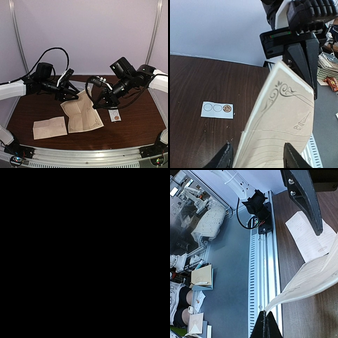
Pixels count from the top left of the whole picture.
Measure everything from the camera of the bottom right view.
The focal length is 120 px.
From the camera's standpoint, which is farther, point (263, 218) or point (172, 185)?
point (172, 185)

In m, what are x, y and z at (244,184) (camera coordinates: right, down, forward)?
(-0.036, -0.249, 0.379)

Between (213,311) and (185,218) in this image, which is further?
(185,218)

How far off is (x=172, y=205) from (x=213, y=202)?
10.528 ft

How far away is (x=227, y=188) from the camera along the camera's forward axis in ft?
2.019

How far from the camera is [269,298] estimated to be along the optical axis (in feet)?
1.214

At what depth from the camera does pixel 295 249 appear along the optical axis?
1.285 feet

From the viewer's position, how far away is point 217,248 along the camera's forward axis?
2.232 feet

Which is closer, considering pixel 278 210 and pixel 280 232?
pixel 280 232

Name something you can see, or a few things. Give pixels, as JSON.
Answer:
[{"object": "sheet", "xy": [332, 271]}]

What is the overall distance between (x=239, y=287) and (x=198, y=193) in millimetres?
1112

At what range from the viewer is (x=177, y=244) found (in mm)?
2504

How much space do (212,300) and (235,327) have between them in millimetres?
190

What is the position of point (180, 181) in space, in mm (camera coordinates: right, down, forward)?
(-2655, -2493, 3085)

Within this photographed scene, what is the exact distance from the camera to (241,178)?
0.366 meters

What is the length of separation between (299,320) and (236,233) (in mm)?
503

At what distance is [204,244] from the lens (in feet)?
2.449

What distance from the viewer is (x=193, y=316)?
0.570 m
